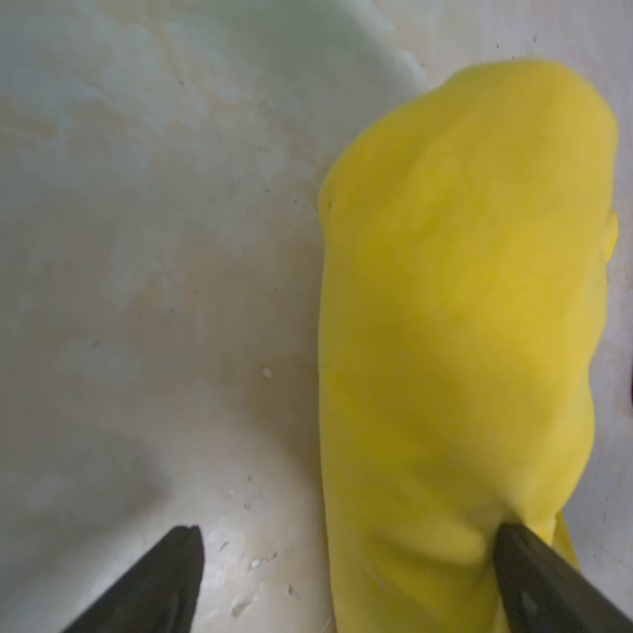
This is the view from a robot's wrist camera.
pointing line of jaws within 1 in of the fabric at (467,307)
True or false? False
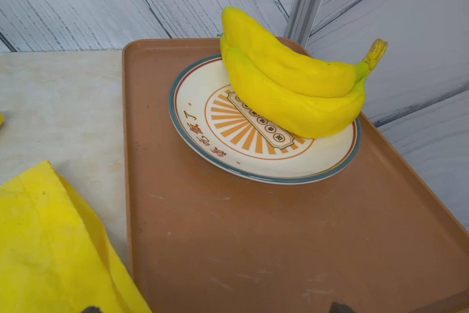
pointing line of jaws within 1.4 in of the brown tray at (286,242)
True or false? False
